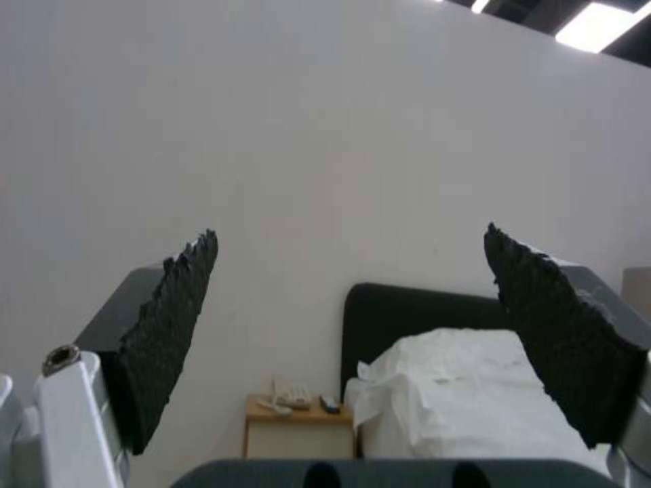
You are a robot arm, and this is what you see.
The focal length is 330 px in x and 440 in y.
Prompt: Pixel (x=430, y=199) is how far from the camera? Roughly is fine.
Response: 178 centimeters.

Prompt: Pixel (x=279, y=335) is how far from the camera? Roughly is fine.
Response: 152 centimeters.

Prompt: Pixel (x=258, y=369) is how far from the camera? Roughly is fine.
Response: 147 centimeters.

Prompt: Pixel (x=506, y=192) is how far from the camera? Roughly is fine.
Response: 190 centimeters.

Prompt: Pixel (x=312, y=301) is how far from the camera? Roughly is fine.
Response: 157 centimeters.

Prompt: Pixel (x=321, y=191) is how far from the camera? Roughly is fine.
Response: 164 centimeters.

